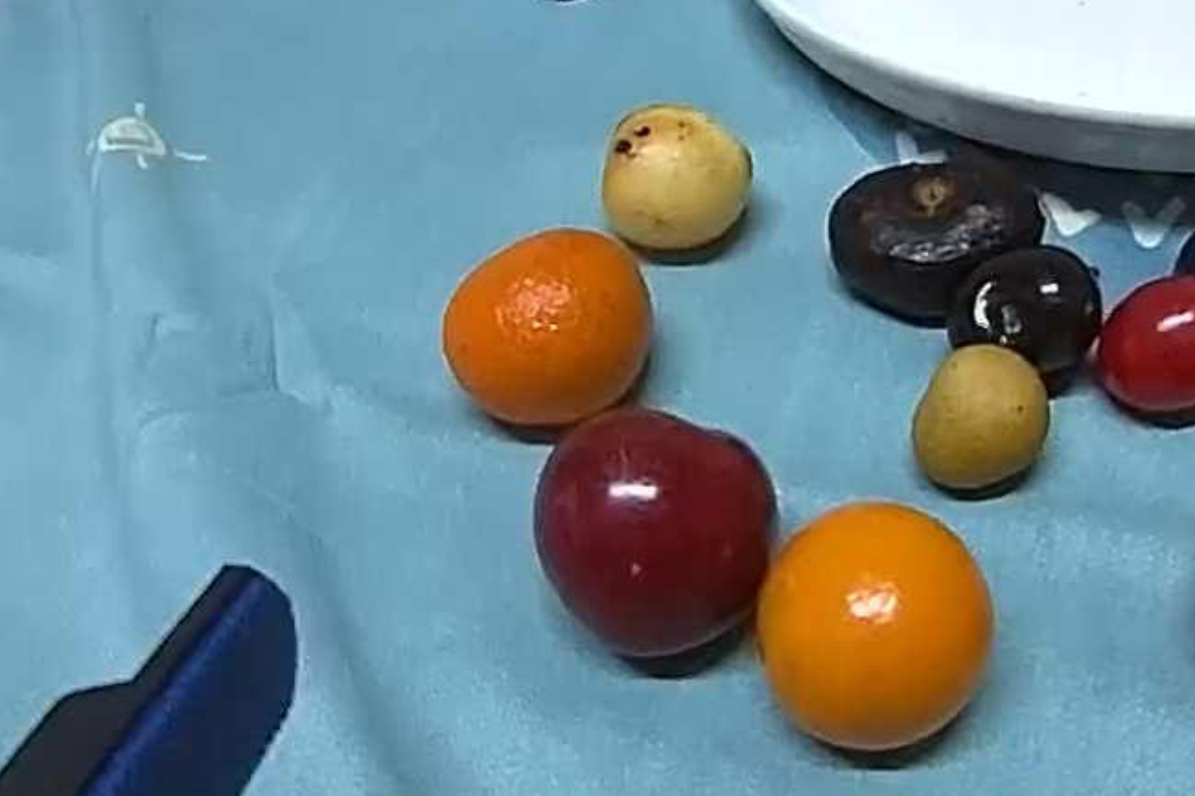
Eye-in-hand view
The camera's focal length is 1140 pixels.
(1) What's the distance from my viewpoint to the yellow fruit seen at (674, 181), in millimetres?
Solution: 266 mm
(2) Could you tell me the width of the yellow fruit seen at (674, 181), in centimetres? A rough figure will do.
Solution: 4 cm
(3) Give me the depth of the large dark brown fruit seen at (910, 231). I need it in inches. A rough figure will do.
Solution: 10 in
